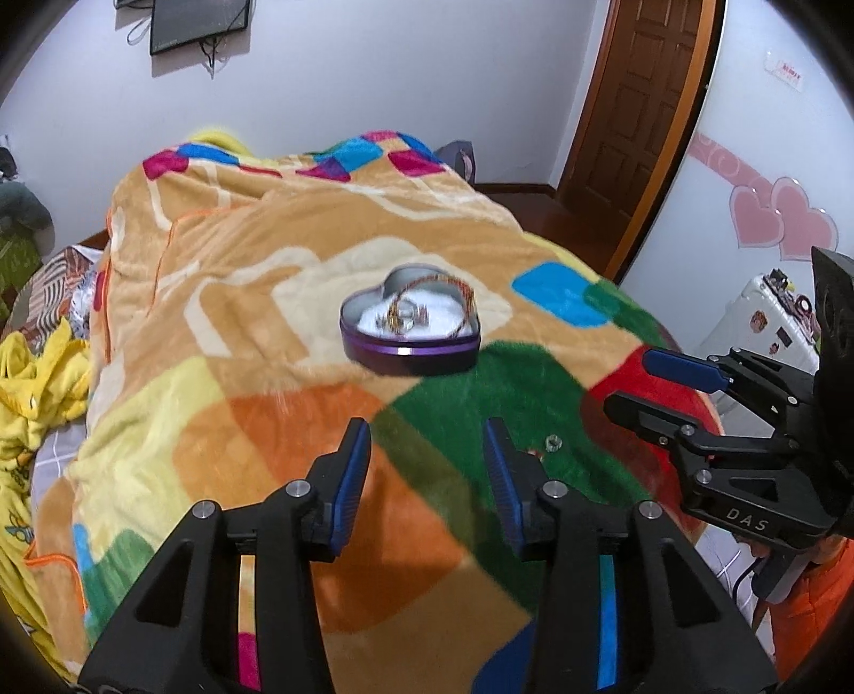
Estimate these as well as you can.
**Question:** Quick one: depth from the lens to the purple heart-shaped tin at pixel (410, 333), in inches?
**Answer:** 9.1 in

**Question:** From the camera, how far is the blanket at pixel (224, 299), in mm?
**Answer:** 243 mm

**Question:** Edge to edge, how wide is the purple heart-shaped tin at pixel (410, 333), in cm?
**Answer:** 9.8 cm

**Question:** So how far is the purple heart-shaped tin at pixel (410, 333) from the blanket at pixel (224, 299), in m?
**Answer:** 0.167 m

